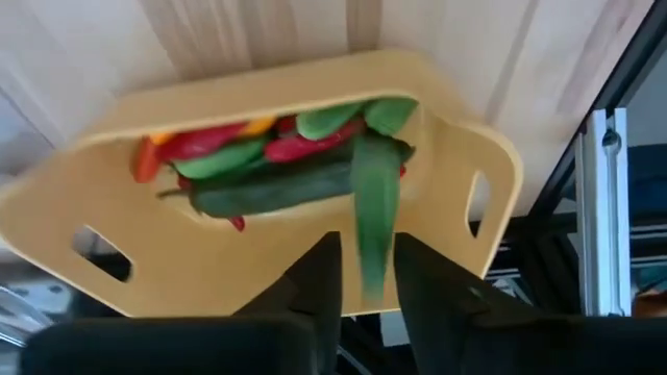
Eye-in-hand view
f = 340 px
What's the depth of the point at 335,284 in this frame in centimetres? Answer in JSON.
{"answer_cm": 8}
Can you tell how far the point at 640,20 is from the camera in centimetres? Answer in JSON.
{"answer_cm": 16}
Tell me the distance from the viewpoint to the point at 289,163. In centimetres, please. Answer in JSON.
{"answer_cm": 18}
